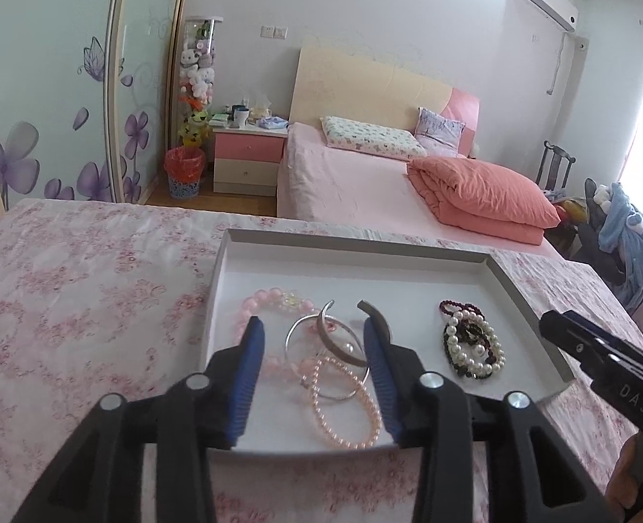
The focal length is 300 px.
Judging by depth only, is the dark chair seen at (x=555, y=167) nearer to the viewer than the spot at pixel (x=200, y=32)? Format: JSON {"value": false}
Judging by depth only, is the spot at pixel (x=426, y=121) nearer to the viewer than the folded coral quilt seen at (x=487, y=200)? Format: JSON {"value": false}
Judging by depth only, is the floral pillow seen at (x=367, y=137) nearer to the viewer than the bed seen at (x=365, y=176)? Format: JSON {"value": false}
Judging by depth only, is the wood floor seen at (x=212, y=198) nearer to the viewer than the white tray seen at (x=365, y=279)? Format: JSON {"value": false}
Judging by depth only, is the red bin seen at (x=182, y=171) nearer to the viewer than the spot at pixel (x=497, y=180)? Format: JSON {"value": false}
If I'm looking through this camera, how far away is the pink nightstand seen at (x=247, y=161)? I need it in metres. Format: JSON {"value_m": 1.790}
